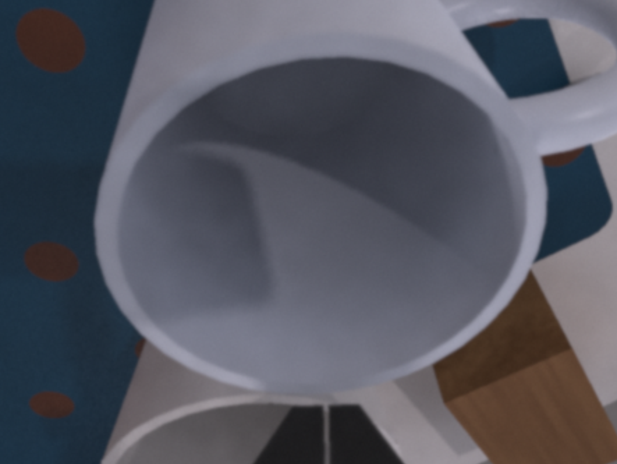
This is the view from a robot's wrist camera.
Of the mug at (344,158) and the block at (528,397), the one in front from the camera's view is the mug.
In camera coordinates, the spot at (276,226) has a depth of 156 millimetres.
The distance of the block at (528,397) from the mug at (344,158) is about 107 millimetres.
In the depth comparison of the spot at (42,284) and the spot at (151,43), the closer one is the spot at (151,43).
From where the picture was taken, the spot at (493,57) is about 187 millimetres away.
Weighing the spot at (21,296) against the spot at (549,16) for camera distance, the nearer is the spot at (549,16).
